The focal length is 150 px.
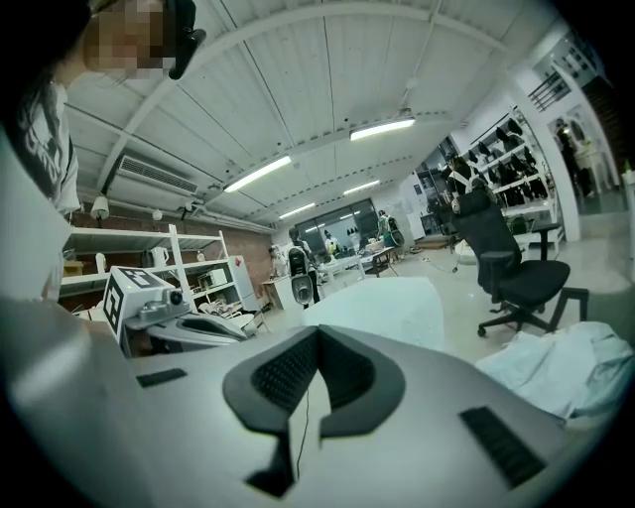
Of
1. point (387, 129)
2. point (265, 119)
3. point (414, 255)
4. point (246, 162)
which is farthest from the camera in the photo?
point (414, 255)

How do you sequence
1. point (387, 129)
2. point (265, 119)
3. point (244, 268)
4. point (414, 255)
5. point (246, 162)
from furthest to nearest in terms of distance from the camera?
point (414, 255) → point (244, 268) → point (246, 162) → point (387, 129) → point (265, 119)

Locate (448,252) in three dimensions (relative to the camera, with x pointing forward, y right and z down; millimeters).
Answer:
(2853, 3068, 37)

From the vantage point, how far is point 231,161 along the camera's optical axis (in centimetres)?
203.7

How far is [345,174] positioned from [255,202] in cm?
263.6

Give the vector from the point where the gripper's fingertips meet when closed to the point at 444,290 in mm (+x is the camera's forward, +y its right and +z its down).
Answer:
(1527, 1723, 479)

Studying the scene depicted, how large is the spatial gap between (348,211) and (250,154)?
3584 millimetres

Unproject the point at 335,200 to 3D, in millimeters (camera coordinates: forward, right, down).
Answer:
(4961, 607, -1717)

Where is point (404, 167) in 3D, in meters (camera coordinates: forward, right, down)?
(3.928, 2.683, -2.612)

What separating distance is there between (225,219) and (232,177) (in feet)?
3.82

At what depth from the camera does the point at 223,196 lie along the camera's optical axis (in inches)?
115.01

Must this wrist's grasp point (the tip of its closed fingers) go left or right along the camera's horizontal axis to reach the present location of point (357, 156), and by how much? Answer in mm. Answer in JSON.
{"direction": "right", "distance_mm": 945}

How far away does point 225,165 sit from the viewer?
2054 millimetres

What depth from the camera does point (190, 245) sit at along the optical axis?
2080mm

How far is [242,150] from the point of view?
191.1cm

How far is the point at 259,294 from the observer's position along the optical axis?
406.0 cm

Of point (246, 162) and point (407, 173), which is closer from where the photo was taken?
point (246, 162)

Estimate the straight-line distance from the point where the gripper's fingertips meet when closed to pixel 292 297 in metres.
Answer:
3.71

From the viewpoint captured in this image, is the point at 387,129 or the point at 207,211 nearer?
the point at 387,129

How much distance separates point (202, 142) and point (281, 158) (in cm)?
112.6

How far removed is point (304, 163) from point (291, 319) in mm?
3200

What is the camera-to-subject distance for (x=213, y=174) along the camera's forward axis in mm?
2123

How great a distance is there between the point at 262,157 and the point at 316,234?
3.06 meters

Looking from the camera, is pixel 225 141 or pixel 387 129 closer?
pixel 225 141

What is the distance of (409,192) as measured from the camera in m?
4.95

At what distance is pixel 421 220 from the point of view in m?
4.86

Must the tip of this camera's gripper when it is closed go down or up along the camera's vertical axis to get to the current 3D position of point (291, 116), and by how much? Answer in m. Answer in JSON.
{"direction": "up", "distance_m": 1.891}
